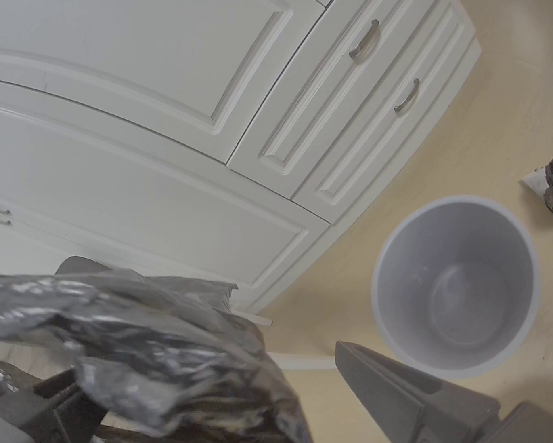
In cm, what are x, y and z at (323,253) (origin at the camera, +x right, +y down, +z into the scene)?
(16.5, 10.8, 72.2)

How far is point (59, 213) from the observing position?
37.0 centimetres

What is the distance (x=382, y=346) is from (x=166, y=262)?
641 millimetres

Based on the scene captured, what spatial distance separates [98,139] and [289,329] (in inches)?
31.57

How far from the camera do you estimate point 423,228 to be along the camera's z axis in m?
0.304

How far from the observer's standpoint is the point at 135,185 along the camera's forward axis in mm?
413

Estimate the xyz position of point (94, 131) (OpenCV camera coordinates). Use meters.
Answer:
(-0.367, -0.203, 0.317)

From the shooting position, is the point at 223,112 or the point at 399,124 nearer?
the point at 223,112

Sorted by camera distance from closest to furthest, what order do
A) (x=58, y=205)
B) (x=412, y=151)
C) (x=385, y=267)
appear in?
(x=385, y=267)
(x=58, y=205)
(x=412, y=151)

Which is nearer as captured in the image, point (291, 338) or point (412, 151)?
point (412, 151)

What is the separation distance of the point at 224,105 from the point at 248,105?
1.91 inches

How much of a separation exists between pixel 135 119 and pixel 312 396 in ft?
2.763

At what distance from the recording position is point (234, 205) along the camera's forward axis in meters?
0.522

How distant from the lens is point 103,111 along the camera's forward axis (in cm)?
30.4

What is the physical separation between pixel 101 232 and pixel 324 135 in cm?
62.8

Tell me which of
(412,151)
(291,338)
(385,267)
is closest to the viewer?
(385,267)

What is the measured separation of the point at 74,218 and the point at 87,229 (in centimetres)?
4.9

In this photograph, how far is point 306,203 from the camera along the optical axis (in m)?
0.576

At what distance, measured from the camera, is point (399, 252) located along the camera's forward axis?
1.043 feet

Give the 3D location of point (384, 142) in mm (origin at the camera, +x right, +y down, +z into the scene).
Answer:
(292, -209, 528)

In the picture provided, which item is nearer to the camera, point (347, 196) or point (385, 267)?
point (385, 267)

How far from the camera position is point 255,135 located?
0.428 m

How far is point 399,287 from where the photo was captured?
0.331 metres
